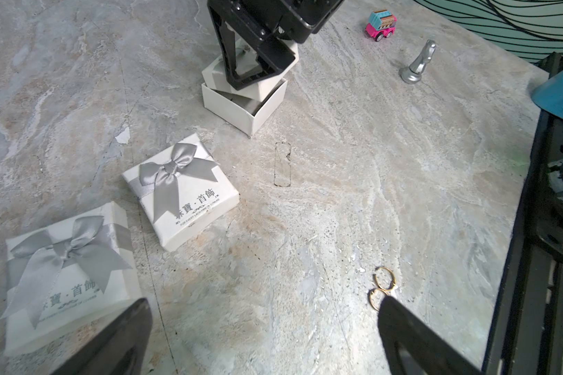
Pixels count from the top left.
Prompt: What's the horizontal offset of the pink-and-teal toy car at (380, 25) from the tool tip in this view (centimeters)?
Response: About 18.4 cm right, I think.

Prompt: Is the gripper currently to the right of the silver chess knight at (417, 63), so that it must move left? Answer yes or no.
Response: No.

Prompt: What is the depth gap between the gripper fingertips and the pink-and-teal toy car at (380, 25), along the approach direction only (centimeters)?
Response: Still 36.6 cm.

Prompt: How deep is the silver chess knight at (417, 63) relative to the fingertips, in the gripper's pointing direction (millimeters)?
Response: That'd be 304 mm.

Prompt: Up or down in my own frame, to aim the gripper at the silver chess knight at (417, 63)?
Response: It's up.

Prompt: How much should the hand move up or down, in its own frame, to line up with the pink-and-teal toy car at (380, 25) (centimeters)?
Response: It's 11.6 cm up in the gripper's frame.

